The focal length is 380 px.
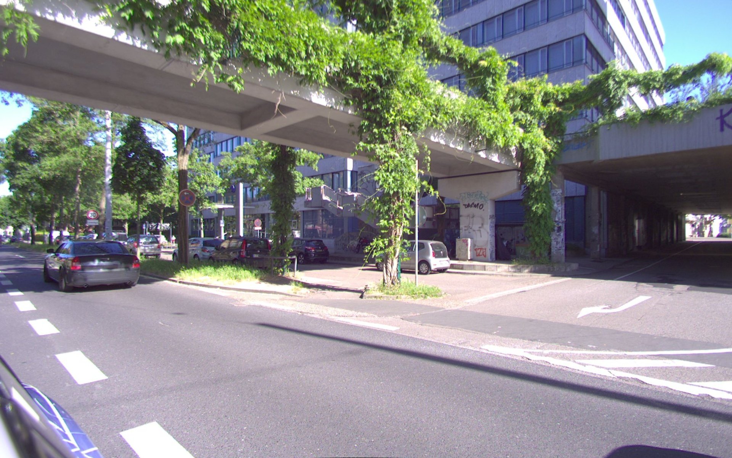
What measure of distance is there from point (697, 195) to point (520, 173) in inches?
1074

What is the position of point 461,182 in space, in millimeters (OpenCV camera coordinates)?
(5296, -2299, 19911)

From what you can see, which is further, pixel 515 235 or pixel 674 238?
pixel 674 238

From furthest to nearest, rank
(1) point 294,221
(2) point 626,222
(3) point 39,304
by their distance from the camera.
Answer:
(2) point 626,222 → (1) point 294,221 → (3) point 39,304

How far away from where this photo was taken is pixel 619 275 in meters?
17.1

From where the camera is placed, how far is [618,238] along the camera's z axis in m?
29.1

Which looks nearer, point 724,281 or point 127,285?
point 127,285

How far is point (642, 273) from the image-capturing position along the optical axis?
57.4 ft

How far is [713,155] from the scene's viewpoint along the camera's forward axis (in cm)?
1599

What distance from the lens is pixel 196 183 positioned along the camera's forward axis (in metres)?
41.9

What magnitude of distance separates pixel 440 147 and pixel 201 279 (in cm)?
938

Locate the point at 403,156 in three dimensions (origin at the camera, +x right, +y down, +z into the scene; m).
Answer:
(1.17, -1.86, 10.21)

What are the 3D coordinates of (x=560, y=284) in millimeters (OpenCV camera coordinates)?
(6990, 1938, 13295)

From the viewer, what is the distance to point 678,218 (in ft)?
200

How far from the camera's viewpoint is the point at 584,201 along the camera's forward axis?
88.9 feet

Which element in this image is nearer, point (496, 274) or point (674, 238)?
point (496, 274)

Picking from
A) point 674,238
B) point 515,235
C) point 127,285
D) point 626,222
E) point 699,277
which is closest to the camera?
point 127,285

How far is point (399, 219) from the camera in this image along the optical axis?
1029 centimetres

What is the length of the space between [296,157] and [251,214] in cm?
3999

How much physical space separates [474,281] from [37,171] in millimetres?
35661

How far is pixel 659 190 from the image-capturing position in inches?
1188

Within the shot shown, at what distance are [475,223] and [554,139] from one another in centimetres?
524

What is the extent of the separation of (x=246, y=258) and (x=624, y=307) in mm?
12528
